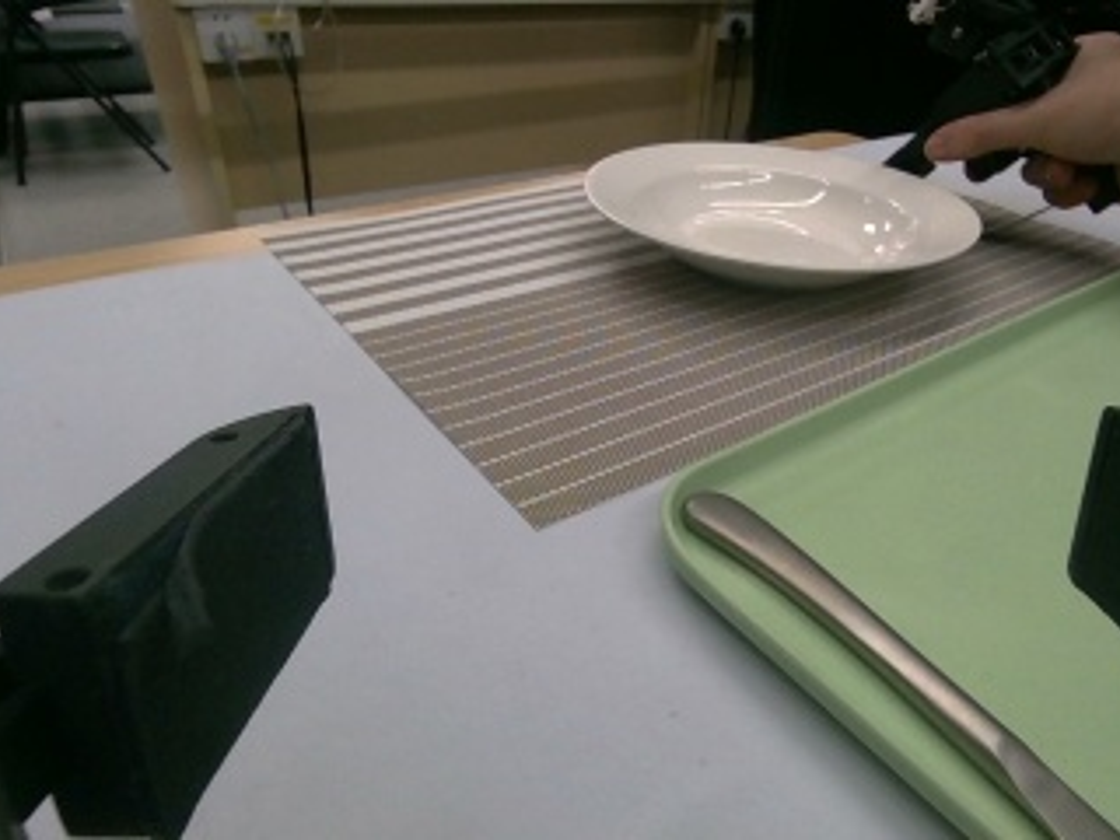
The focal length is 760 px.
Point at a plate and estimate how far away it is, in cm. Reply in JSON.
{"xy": [778, 211], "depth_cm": 47.7}
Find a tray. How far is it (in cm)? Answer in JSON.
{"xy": [995, 474], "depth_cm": 26.7}
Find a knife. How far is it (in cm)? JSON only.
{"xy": [876, 659], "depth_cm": 18.9}
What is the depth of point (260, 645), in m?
0.08
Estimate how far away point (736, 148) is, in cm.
50.3
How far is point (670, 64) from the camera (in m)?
1.94
